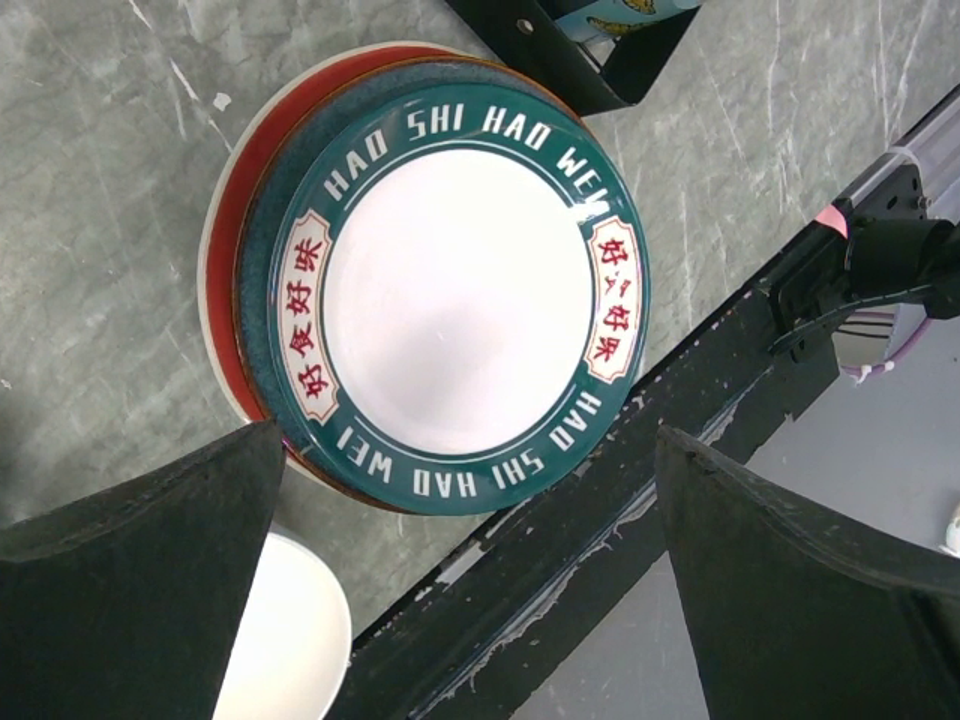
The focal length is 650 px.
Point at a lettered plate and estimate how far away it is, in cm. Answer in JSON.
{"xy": [459, 284], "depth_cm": 31.5}
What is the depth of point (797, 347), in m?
0.49
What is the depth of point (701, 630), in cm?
11.7
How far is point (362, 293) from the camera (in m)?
0.29
